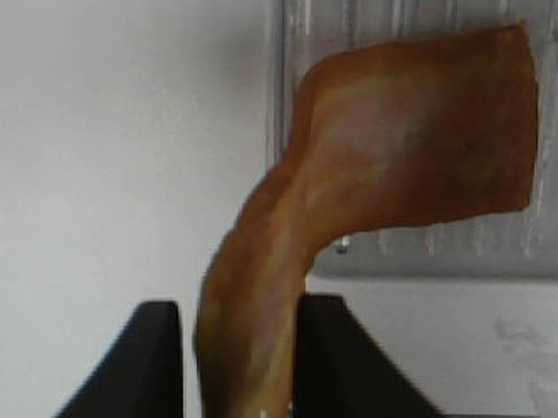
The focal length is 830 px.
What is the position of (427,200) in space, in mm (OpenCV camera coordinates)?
(33, -2, 189)

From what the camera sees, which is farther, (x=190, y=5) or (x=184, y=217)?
(x=184, y=217)

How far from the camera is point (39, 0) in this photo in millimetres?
175

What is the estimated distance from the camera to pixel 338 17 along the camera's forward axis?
0.178 m

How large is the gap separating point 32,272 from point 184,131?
53 mm

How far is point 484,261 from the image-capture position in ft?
0.663

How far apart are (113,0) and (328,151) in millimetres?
57

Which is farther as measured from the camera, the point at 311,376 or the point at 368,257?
the point at 368,257

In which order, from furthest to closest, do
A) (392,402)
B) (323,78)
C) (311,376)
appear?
(323,78), (311,376), (392,402)

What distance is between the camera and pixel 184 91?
18.4cm

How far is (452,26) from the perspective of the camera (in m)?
0.179

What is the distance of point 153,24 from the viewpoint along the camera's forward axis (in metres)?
0.178

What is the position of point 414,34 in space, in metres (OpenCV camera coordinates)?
(0.029, -0.038, 0.180)

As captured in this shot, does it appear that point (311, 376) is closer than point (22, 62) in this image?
Yes

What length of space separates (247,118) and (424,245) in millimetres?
52

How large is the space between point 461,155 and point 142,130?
0.235ft

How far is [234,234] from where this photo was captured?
0.378 ft

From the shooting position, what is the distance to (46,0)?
0.175 metres

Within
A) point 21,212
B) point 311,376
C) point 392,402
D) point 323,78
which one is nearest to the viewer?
point 392,402

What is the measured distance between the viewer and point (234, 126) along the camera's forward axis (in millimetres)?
188

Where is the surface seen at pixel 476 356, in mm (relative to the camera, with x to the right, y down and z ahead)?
(49, 36, 213)

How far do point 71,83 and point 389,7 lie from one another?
2.85 inches

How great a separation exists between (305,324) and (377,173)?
7.1 centimetres
